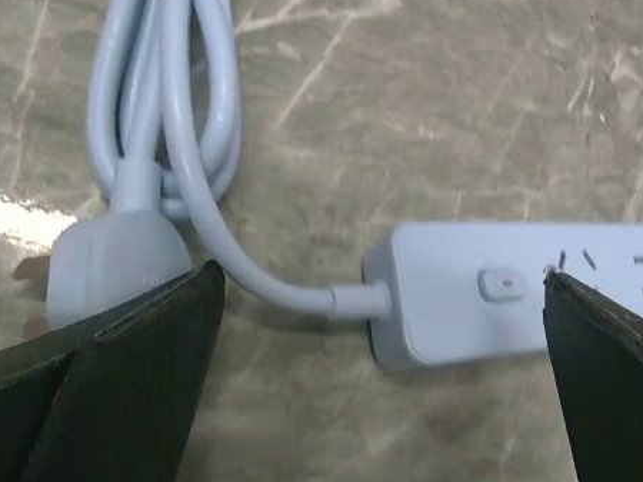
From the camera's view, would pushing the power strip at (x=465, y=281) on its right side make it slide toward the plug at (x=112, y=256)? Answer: Yes.
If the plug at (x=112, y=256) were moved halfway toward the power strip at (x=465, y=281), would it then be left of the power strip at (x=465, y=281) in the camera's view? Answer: Yes.
